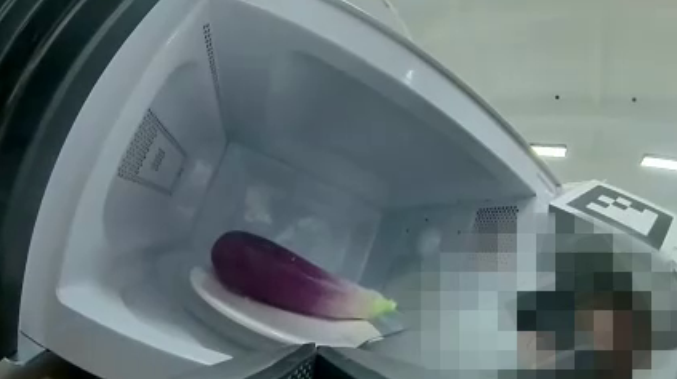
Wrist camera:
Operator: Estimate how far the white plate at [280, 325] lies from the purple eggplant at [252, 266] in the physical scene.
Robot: Approximately 4.3 cm.
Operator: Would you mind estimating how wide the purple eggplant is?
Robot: Approximately 3.5 cm.
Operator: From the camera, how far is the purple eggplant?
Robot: Approximately 15.6 cm.
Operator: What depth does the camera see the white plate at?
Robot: Approximately 14.8 cm.
